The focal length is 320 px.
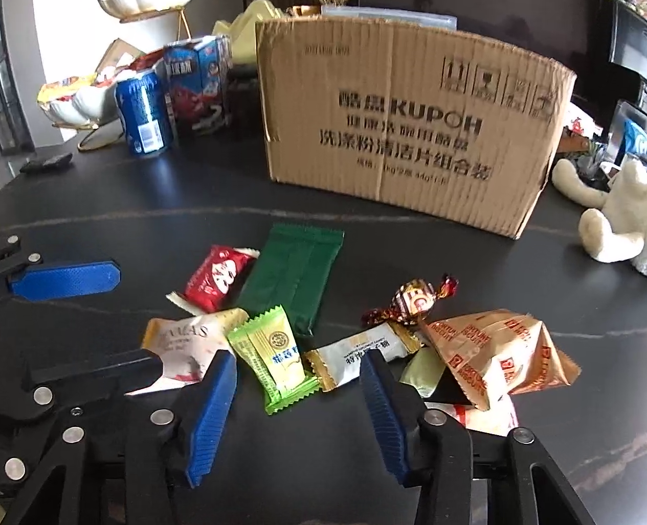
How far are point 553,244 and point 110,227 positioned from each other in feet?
1.36

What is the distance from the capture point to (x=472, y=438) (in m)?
0.07

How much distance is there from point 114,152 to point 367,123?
0.39m

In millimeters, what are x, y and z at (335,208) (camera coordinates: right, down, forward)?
(10, -45, 261)

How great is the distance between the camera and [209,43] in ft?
1.01

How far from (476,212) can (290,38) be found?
0.642 feet

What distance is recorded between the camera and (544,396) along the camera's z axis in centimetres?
14.0

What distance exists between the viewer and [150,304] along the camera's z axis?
0.601 ft

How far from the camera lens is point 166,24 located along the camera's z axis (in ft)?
6.34

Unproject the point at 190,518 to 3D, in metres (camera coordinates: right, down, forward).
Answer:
(-0.057, 0.114, 0.096)

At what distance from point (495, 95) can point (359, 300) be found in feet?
0.54

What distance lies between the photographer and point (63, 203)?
28.2 centimetres

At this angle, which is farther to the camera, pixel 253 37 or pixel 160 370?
pixel 253 37

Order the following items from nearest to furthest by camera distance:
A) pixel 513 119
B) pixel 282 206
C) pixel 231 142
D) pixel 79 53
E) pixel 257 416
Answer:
pixel 257 416 → pixel 513 119 → pixel 282 206 → pixel 231 142 → pixel 79 53

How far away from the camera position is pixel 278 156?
0.871ft

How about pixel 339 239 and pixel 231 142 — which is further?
pixel 231 142

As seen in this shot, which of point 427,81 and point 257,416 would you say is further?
point 427,81

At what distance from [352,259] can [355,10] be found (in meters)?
0.40

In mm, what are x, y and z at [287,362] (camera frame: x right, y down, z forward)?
(-17, 48, 145)

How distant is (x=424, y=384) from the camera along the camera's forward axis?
13.9 centimetres

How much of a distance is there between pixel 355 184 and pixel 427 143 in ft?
0.24

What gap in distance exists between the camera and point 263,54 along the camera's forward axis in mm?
199

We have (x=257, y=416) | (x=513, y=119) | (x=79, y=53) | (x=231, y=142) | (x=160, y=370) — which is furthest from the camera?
(x=79, y=53)
